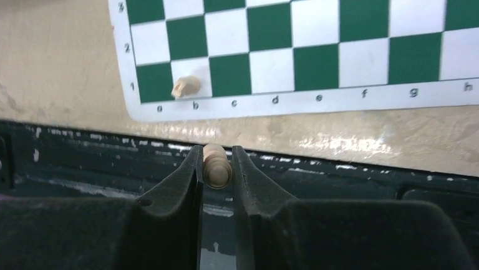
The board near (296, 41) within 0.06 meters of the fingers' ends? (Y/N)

N.

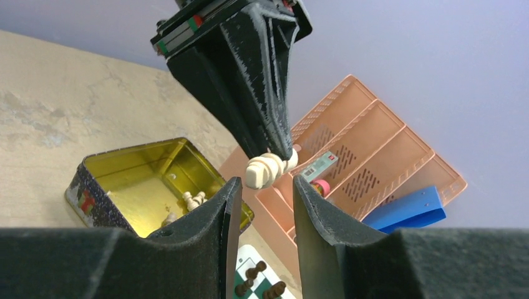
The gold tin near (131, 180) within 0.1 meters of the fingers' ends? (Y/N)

N.

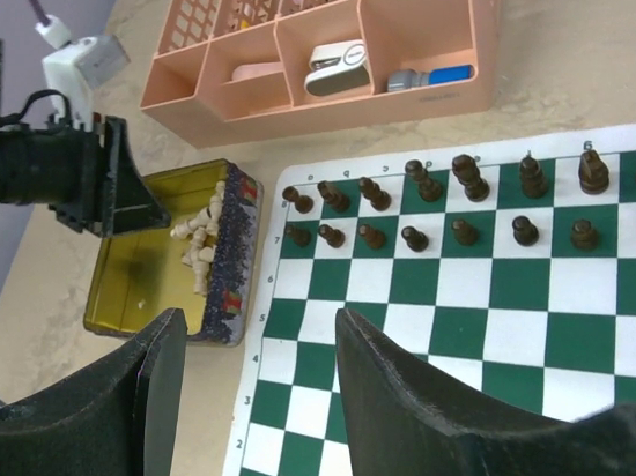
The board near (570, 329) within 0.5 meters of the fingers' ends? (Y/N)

Y.

